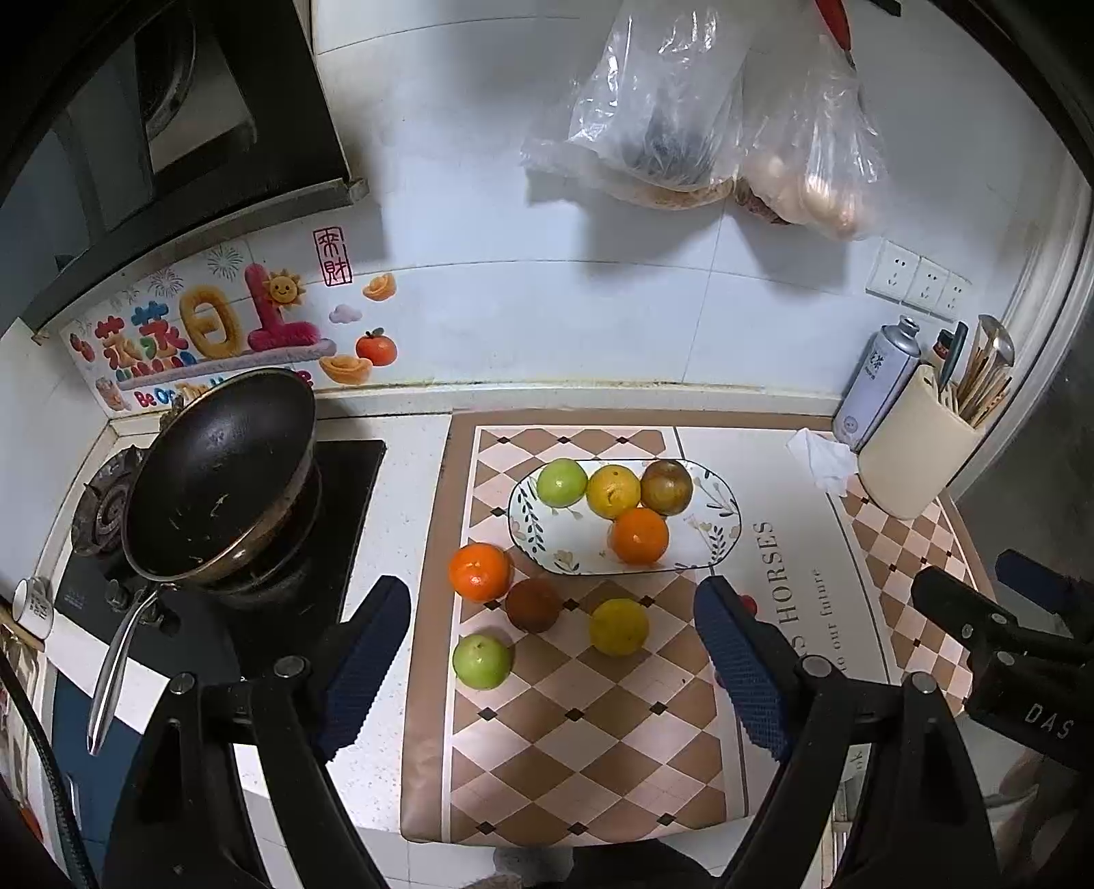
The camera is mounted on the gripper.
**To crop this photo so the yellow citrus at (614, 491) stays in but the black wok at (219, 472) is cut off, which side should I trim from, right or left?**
Left

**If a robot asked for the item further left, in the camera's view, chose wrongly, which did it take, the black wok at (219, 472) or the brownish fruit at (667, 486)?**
The brownish fruit

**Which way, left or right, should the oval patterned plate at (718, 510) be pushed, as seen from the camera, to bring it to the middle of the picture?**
Left

